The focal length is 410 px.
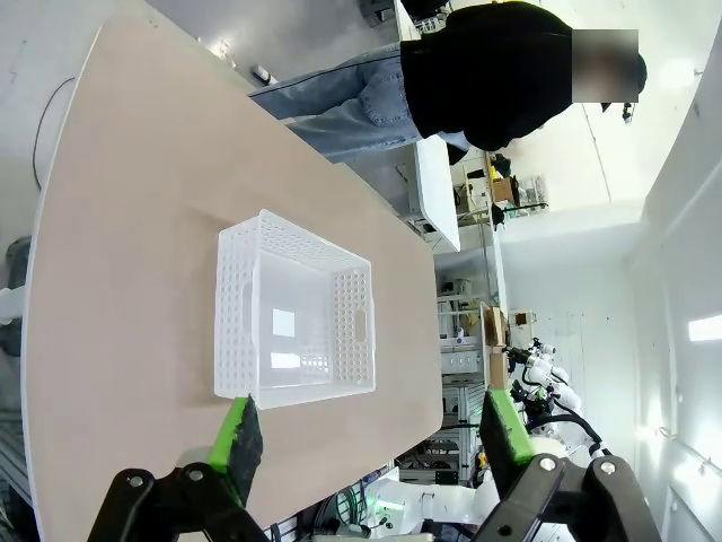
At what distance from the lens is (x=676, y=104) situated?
121.75 inches

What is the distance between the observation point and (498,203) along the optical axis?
4251mm

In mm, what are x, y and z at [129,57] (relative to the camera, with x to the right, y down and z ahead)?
(-251, -239, 350)

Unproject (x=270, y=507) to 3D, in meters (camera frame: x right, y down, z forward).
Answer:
(-0.118, 0.303, 0.471)

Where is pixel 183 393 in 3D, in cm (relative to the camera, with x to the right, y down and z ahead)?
(-18.4, 12.1, 38.7)

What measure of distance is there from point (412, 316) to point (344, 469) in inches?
19.27

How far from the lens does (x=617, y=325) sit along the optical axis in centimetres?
388.4

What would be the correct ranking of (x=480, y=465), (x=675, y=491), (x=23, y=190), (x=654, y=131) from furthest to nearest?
(x=654, y=131), (x=675, y=491), (x=480, y=465), (x=23, y=190)

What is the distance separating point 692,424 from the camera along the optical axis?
2571 millimetres

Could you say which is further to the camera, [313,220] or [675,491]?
[675,491]

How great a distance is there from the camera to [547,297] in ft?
13.950

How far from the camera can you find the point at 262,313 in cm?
51.7

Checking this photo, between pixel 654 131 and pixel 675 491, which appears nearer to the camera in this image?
pixel 675 491

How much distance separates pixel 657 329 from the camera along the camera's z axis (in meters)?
3.398

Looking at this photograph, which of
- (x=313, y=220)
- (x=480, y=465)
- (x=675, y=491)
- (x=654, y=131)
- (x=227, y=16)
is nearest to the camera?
(x=313, y=220)

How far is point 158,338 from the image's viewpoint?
37.0 cm

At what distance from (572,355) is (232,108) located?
14.984 feet

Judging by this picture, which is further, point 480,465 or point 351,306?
point 480,465

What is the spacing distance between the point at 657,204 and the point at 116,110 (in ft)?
13.863

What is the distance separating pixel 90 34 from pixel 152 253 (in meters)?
1.231

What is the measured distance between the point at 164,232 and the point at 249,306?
12.1cm

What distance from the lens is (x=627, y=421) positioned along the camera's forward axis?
12.349ft

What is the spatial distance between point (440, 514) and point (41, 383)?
1.015 meters
